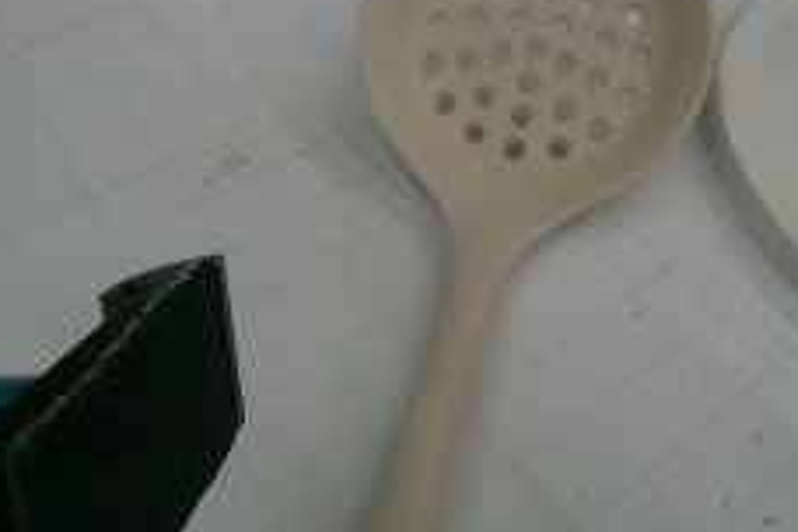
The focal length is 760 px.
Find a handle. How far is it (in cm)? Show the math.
Pixel: (407, 474)
Edges: (389, 455), (453, 473)
Span in the image = sqrt((453 - 389)^2 + (473 - 455)^2) = 66 px
True span: about 1.5 cm
Depth = focal length * true span / span in the image = 760 * 1.5 / 66 = 17.3 cm
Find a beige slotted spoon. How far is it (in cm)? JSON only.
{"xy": [537, 29], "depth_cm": 22.8}
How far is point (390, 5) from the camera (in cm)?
22.7
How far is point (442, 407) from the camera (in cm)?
18.2
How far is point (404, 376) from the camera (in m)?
0.189
